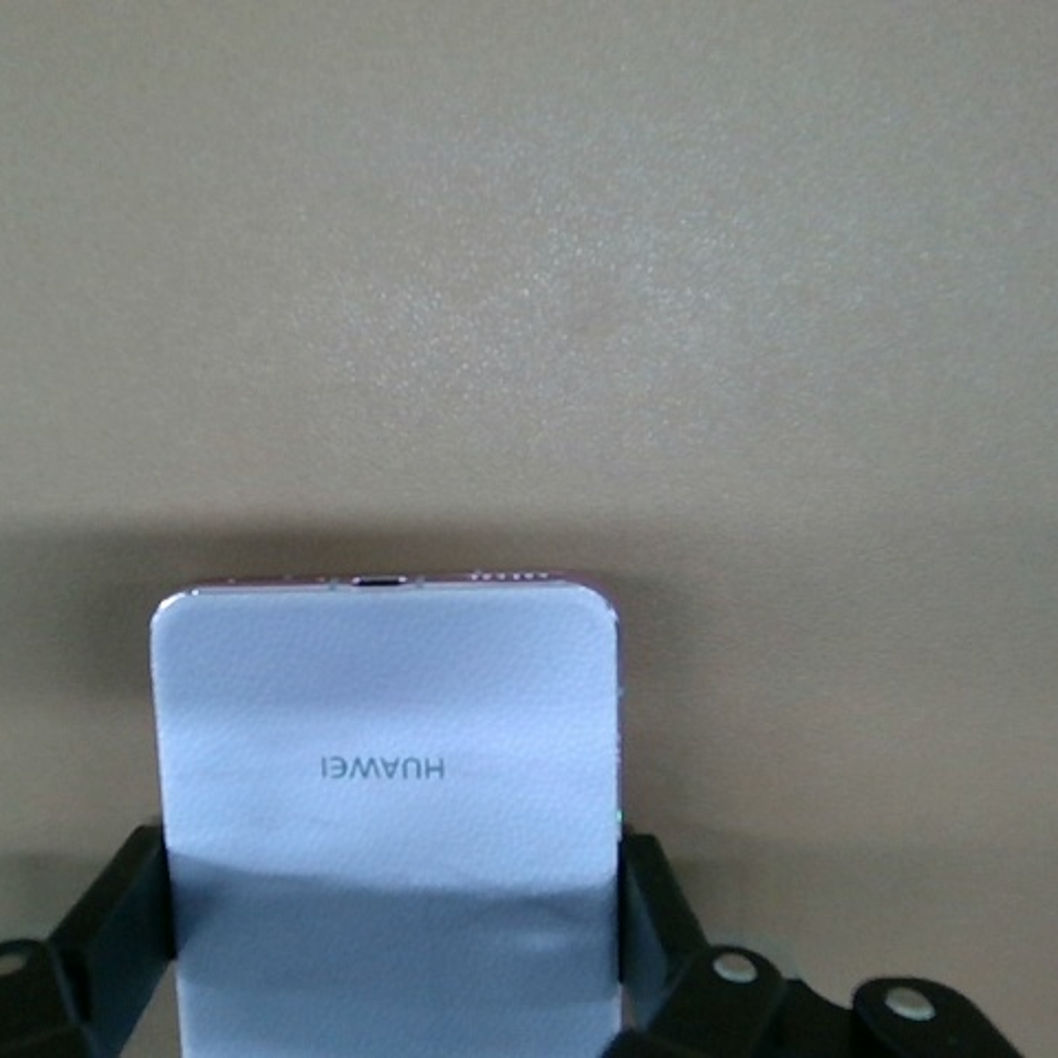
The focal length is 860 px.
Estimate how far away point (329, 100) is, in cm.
13.7
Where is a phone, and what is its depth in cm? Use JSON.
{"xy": [391, 748], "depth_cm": 13.2}
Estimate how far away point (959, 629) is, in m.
0.147
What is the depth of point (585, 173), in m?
0.138
